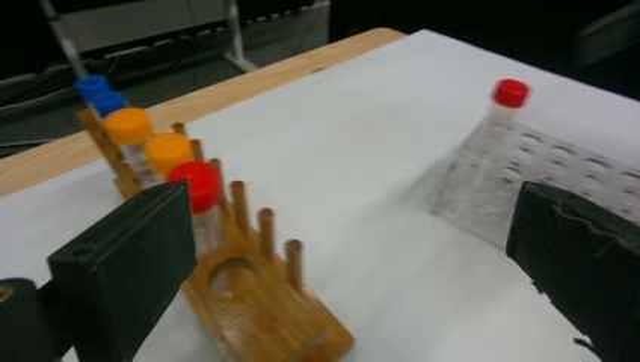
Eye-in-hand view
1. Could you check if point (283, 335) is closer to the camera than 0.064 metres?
no
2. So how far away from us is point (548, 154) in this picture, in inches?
Close to 10.1 inches.
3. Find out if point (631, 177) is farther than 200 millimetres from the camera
yes
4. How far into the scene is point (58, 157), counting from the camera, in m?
0.364 metres or so.
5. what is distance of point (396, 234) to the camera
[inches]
11.0 inches from the camera.
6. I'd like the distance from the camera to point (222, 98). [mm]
I'd say 466 millimetres.
